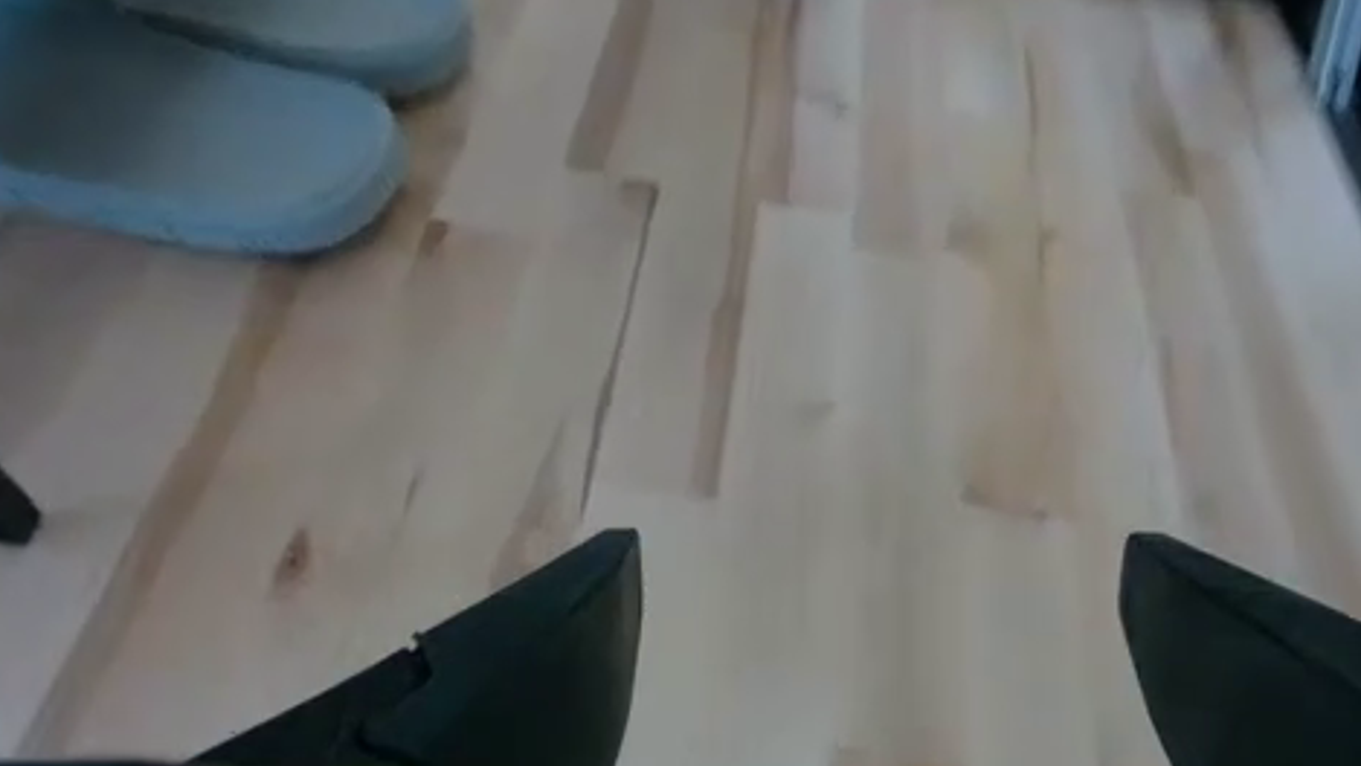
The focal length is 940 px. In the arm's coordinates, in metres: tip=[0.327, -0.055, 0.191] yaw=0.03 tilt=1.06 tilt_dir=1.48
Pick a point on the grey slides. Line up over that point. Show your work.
Grey slides: pixel (140, 79)
Spot straight below the gripper: below the picture
Offset right in the picture ≈ -0.259 m
Offset up in the picture ≈ 0.300 m
Picture right, in the arm's axes = (cos(yaw), sin(yaw)) = (cos(0.03), sin(0.03)) = (1.000, 0.030)
Picture up, in the arm's axes = (-sin(yaw), cos(yaw)) = (-0.030, 1.000)
Move = offset right · picture right + offset up · picture up = -0.259 · (1.000, 0.030) + 0.300 · (-0.030, 1.000) = (-0.268, 0.292) m
New position = tip + move = (0.327, -0.055) + (-0.268, 0.292) = (0.059, 0.237) m
Length of the move = √((-0.268)² + 0.292²) = 0.396 m
Lined up before the move (within 0.02 m)? 0.396 ≥ 0.02, so no
